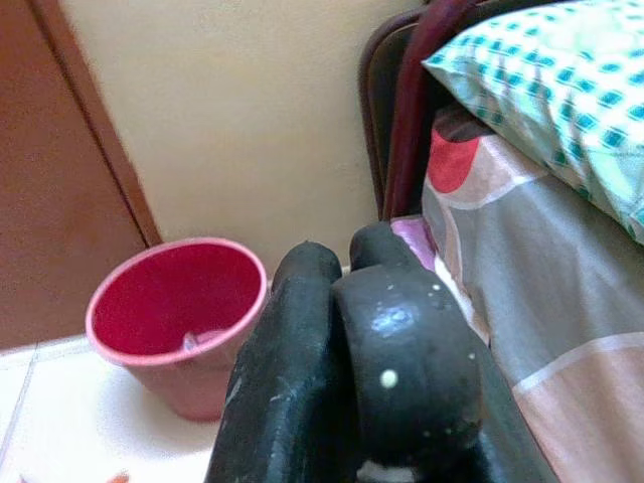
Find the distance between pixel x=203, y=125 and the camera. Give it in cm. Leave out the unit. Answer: 68.1
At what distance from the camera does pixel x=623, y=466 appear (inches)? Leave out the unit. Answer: 13.2
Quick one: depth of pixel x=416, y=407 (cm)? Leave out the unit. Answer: 6.7
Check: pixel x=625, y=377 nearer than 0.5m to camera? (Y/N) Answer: Y.
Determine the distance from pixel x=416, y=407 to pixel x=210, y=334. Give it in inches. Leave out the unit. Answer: 34.9
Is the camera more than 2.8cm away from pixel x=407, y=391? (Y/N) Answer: Y.
